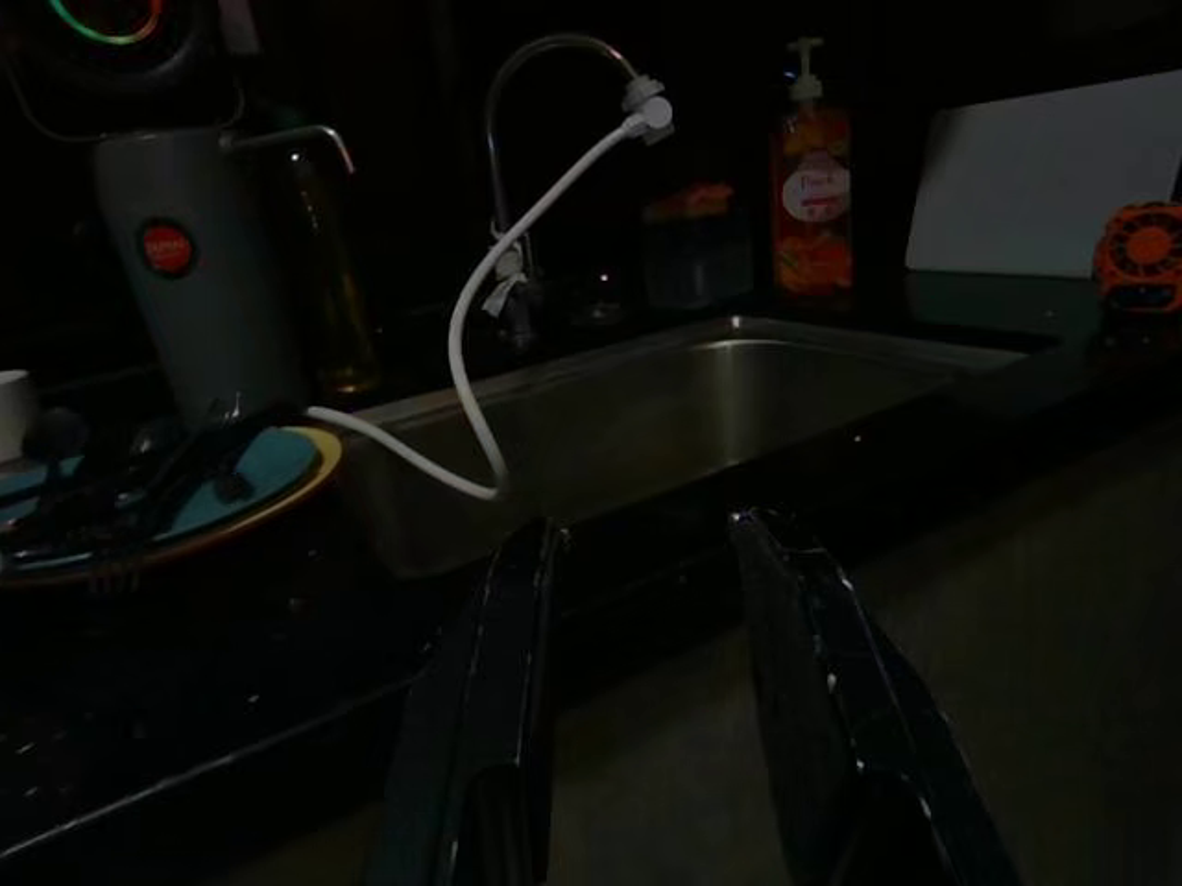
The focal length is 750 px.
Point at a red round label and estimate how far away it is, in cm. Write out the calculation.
Pixel: (167, 244)
Opposite edges: (168, 222), (168, 275)
Size in pixels = 275 − 222 = 53 px
Actual size ≈ 4.0 cm
Depth = focal length × actual size ÷ size in pixels = 750 × 4.0 ÷ 53 = 56.6 cm
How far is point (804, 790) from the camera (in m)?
0.076
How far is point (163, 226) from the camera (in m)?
0.571
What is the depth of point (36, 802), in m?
0.239
